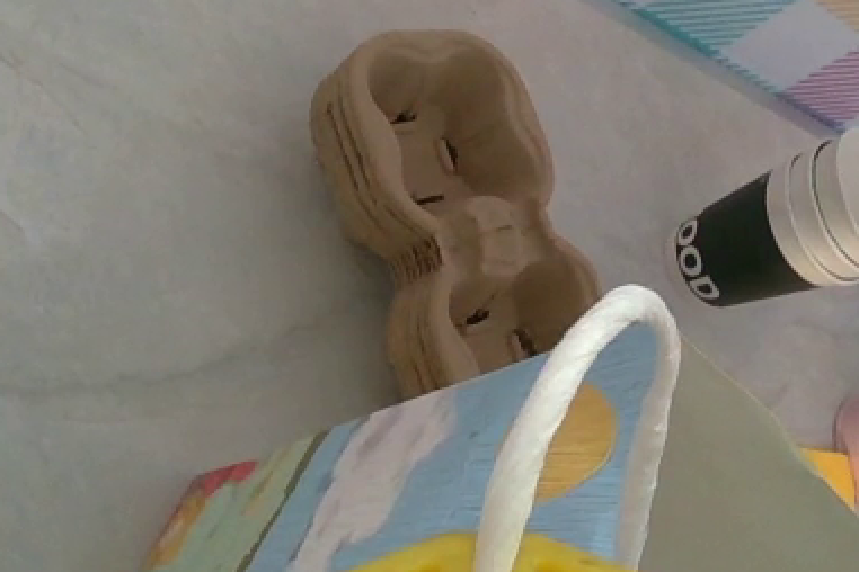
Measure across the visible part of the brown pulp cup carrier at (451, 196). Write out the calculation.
Actual span ≈ 10.9 cm
Edge pixels: (348, 234), (552, 161)
Apparent span = √((552 − 348)² + (234 − 161)²) = 217 px
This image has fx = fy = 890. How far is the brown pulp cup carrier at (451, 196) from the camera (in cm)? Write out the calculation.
Distance from the camera = focal length × actual span / apparent span = 890 × 10.9 / 217 = 44.7 cm
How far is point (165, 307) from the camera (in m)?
0.391
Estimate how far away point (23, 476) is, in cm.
33.8
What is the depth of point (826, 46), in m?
0.740
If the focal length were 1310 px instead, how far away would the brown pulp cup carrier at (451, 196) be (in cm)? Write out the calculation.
Distance from the camera = focal length × actual span / apparent span = 1310 × 10.9 / 217 = 65.8 cm
